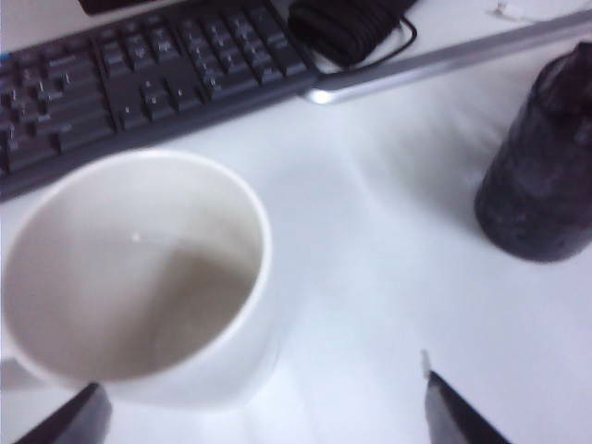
Q1. If the white cup were knocked straight sideways toward the farther of the photo's left and right edges, which edge would it head for, left or right?
A1. right

Q2. In the camera view, is neither 'the gripper is left of the white cup' nor 'the white cup is right of the gripper' false?
A2. no

Q3. If you cut the picture in two and binned the half without the part of the black keyboard located at (144, 79), which half, left or right, did you bin?
A3. right

